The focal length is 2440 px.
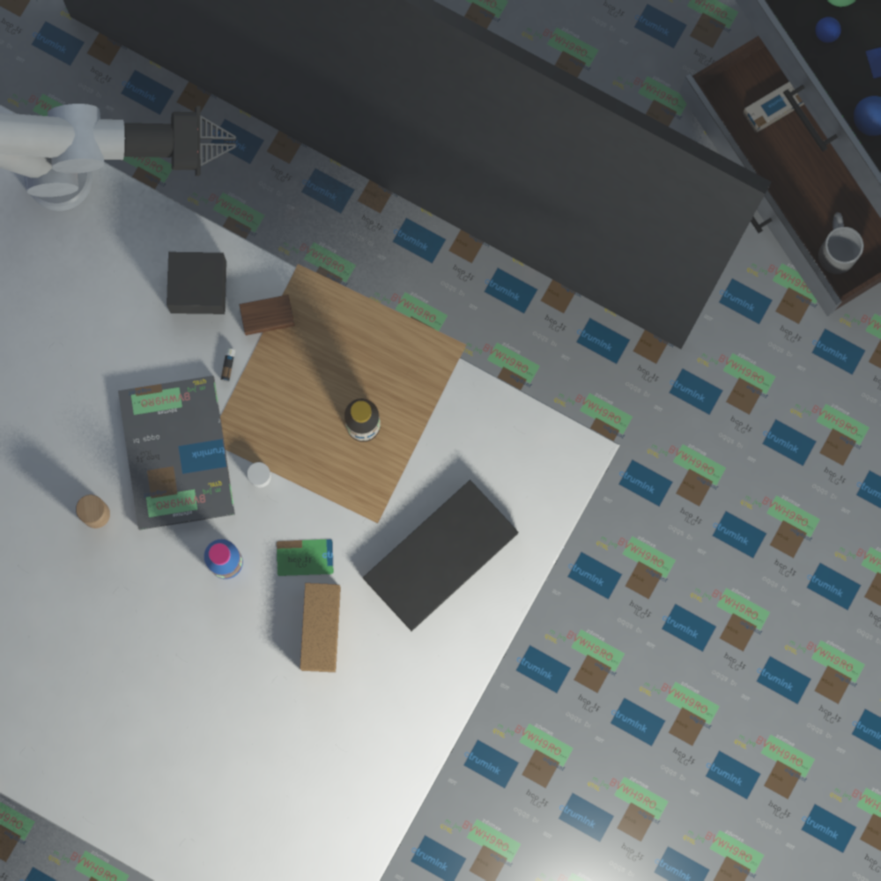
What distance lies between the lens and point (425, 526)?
3.691 meters

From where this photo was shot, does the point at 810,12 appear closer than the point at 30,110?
Yes

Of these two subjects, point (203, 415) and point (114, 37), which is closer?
point (203, 415)

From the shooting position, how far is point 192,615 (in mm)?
3699

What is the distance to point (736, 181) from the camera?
3.447 m

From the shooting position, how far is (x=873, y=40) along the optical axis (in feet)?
13.705

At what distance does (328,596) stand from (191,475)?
0.285 m

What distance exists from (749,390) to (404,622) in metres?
1.151

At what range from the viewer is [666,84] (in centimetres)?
464.9

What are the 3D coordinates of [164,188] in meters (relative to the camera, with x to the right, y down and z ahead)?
(-0.522, -0.477, 4.613)

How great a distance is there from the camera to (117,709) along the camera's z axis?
367.6 centimetres

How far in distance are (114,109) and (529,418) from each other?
131.0 centimetres

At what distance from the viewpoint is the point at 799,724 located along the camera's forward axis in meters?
4.464

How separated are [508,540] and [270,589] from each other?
37.0cm

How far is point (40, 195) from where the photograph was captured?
3.722 metres

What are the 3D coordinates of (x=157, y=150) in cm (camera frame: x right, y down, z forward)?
(-42.5, -43.5, 365.6)

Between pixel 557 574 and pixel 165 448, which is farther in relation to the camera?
pixel 557 574

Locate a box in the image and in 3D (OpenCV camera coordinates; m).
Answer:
(320,627), at (-0.180, 0.280, 3.648)
